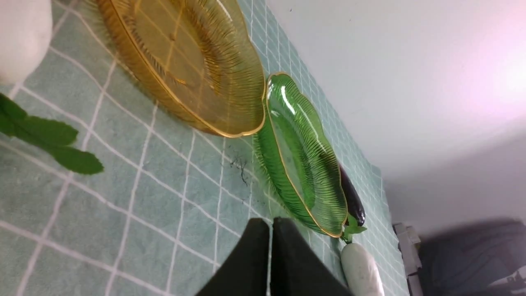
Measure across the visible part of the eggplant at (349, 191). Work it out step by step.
Actual size ~ 11.7 cm
Edges: (342, 166), (360, 225)
Size in pixels = sqrt((360 - 342)**2 + (225 - 166)**2) = 62 px
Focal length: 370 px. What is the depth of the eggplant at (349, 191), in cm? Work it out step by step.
Distance = focal length * actual size / size in pixels = 370 * 11.7 / 62 = 69.8 cm
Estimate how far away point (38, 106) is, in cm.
22.0
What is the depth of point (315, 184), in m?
0.612
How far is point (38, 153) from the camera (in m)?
0.210
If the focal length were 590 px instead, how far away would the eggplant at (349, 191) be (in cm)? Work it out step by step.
Distance = focal length * actual size / size in pixels = 590 * 11.7 / 62 = 111.3 cm
